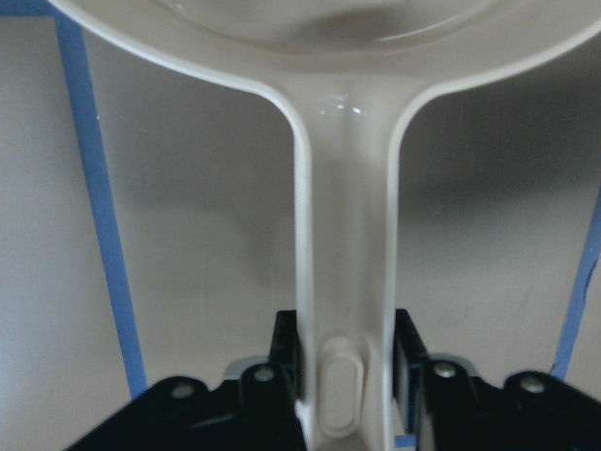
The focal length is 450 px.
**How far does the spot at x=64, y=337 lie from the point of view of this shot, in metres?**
0.23 metres.

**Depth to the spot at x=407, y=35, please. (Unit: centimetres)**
18 centimetres.

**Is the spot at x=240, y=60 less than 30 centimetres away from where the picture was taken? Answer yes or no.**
Yes.

